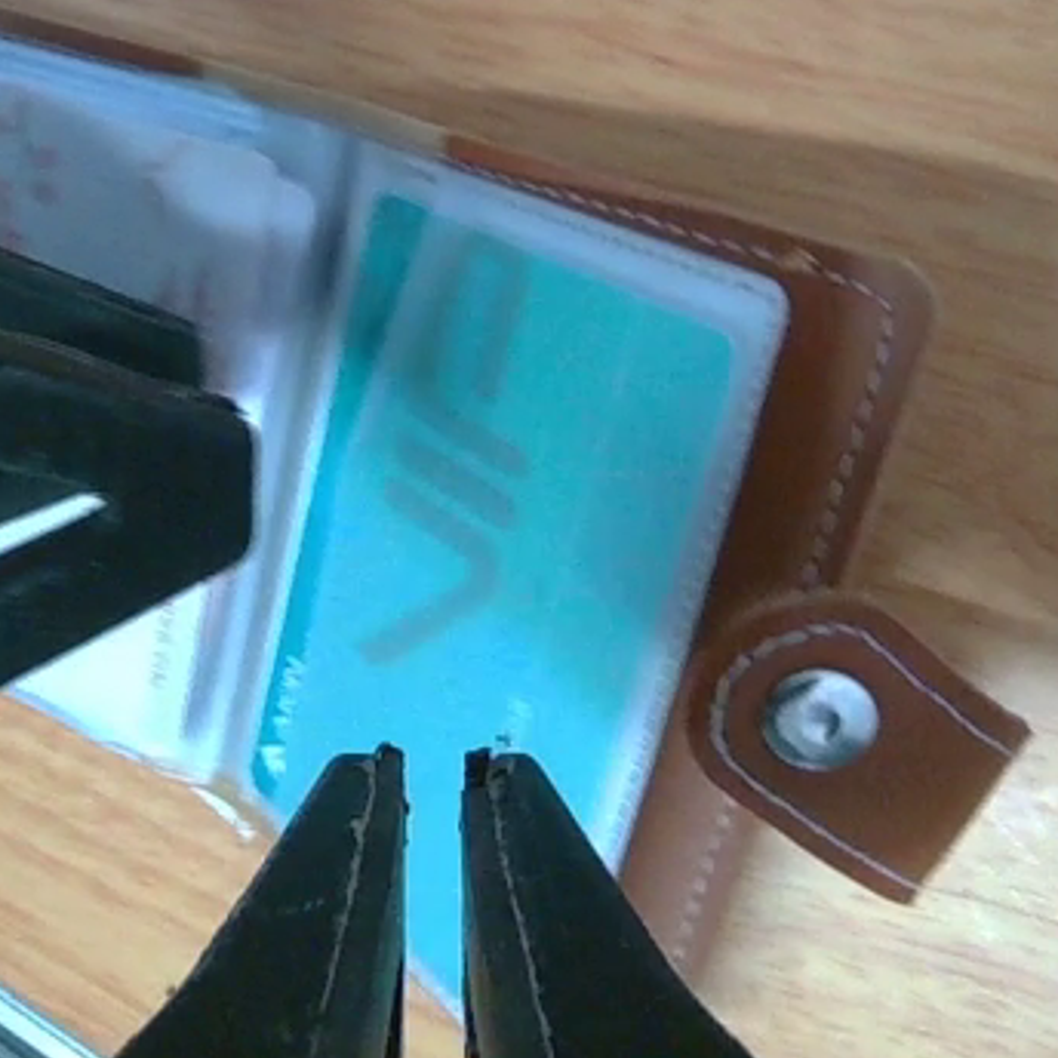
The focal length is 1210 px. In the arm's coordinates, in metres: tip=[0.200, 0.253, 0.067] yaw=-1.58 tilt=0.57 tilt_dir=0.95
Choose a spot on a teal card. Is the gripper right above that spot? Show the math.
Teal card: pixel (527, 459)
Where the gripper would land: (625, 643)
Gap right in the image: about -0.013 m
Gap up in the image: about 0.020 m
Image right, in the arm's axes = (cos(yaw), sin(yaw)) = (cos(-1.58), sin(-1.58)) = (-0.009, -1.000)
Image up, in the arm's axes = (-sin(yaw), cos(yaw)) = (1.000, -0.009)
Move = gap right * image right + gap up * image up = -0.013 * (-0.009, -1.000) + 0.020 * (1.000, -0.009) = (0.020, 0.013) m
Target = tip + move = (0.200, 0.253) + (0.020, 0.013) = (0.220, 0.266) m
Length of the move = sqrt(0.020^2 + 0.013^2) = 0.024 m
Lined up (within 0.02 m)? 0.024 >= 0.02, so no
